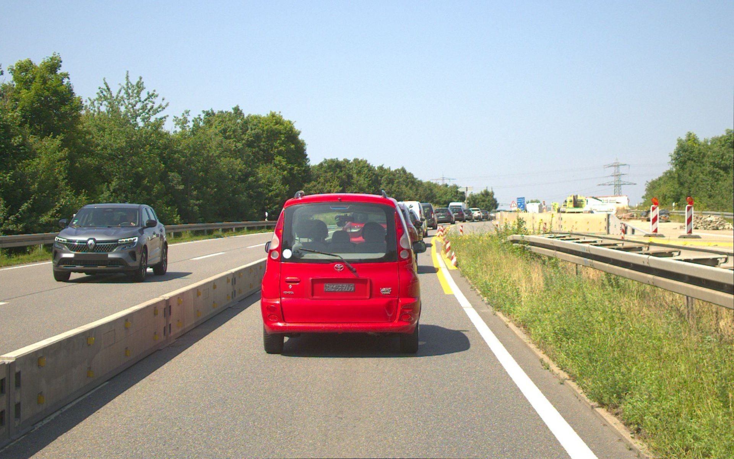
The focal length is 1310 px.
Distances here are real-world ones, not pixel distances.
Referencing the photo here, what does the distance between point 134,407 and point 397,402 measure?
206 cm

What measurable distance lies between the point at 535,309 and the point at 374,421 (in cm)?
767

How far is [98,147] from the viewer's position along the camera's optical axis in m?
59.7

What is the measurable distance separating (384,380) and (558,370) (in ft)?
5.55

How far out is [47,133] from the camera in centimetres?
5602

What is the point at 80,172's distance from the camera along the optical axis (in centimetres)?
5853

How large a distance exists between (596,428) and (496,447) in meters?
0.98

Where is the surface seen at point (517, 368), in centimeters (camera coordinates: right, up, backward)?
(145, -136, -1244)

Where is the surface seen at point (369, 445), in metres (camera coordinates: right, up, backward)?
(0.03, -1.41, -8.42)

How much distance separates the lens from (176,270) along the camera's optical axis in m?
30.8

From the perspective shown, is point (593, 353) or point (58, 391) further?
point (593, 353)

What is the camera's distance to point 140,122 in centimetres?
6351

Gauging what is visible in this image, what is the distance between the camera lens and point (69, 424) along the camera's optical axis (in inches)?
361

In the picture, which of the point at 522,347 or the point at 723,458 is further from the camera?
the point at 522,347

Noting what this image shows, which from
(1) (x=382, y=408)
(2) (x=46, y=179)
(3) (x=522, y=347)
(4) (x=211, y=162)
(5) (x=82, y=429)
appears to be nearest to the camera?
(5) (x=82, y=429)

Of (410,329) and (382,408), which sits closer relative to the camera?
(382,408)

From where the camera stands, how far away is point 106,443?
8483mm

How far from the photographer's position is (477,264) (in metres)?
28.9

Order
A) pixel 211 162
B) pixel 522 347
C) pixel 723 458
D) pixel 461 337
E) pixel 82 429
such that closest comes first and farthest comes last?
pixel 723 458, pixel 82 429, pixel 522 347, pixel 461 337, pixel 211 162

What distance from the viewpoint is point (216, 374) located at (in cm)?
1194

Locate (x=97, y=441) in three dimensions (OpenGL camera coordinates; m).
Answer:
(-1.73, -1.40, -8.50)

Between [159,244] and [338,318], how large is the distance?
1546 cm

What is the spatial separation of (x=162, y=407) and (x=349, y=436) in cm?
195
